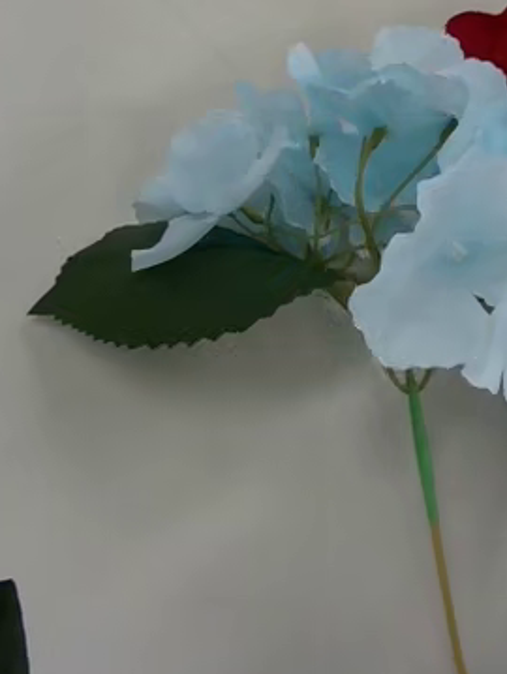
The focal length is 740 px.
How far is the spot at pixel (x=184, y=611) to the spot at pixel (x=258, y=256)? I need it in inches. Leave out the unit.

4.3

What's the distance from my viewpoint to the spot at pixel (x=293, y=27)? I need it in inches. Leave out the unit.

12.3

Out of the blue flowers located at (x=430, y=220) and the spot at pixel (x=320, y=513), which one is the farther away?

spot at pixel (x=320, y=513)

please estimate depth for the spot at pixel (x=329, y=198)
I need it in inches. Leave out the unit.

8.6

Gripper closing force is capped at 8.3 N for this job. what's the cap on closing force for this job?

The closing force is capped at 8.3 N.

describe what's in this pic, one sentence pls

A pale blue flower, likely artificial, with a leaf and a thin stem lies on a plain light grey-beige surface, with a bit of something red at the top right and a dark object at the lower left edge.

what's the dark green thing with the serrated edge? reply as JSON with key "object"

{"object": "leaf"}

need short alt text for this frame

Pale blue flower on a plain surface

